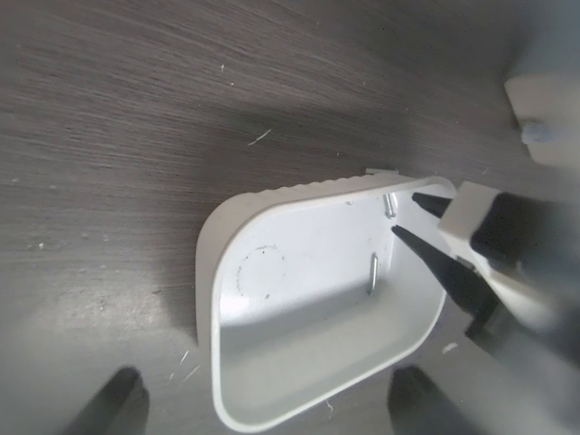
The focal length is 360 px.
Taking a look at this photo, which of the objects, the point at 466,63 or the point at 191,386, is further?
the point at 466,63

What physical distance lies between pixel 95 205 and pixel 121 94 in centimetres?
6.7

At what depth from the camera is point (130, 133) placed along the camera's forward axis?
216 millimetres

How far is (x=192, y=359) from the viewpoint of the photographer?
0.294 metres

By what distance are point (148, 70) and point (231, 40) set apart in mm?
60

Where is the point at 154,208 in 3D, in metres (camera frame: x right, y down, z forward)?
(-0.093, -0.006, 0.240)

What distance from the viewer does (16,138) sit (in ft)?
0.599

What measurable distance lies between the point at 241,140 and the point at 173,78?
6.4 centimetres

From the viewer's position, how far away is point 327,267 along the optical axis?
330mm

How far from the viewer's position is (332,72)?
0.294m

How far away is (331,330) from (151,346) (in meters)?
0.155

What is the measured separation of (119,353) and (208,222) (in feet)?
0.356

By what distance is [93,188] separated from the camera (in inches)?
8.40

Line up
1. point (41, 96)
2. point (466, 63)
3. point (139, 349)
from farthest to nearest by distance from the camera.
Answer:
point (466, 63) → point (139, 349) → point (41, 96)

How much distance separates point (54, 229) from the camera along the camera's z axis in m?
0.207

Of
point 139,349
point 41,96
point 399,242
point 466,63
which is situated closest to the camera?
point 41,96

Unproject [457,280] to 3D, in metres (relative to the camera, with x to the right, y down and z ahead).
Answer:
(0.110, 0.039, 0.258)

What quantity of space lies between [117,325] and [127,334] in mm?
11

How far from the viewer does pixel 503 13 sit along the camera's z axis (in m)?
0.404

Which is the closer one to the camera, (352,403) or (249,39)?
(249,39)

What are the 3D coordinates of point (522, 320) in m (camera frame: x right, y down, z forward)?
(0.132, 0.055, 0.226)

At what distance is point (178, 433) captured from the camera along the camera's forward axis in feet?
1.007

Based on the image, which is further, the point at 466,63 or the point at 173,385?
the point at 466,63
